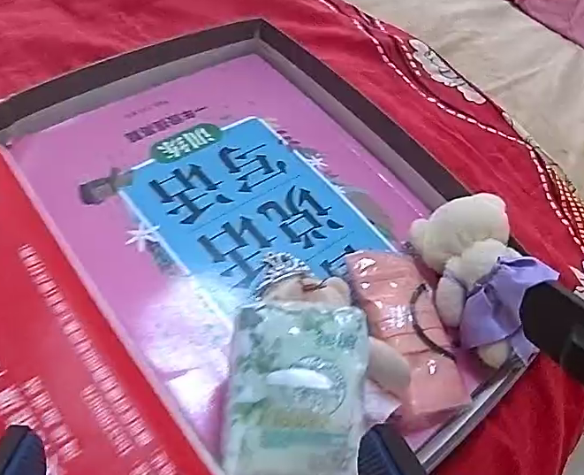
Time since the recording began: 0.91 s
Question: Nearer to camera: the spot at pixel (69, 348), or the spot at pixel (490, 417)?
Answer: The spot at pixel (69, 348).

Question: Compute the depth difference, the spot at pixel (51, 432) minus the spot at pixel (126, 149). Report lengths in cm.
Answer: -17.7 centimeters.

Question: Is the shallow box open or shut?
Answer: Open

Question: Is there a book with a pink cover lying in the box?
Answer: Yes, a book with a pink cover is lying in the box.

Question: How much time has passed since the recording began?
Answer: 0.91 s have passed since the recording began.

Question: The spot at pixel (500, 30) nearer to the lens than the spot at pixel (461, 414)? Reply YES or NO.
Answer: NO.

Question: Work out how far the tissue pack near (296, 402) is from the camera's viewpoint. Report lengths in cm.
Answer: 19.7 centimeters.

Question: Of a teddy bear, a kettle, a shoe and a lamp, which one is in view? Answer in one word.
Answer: Bear

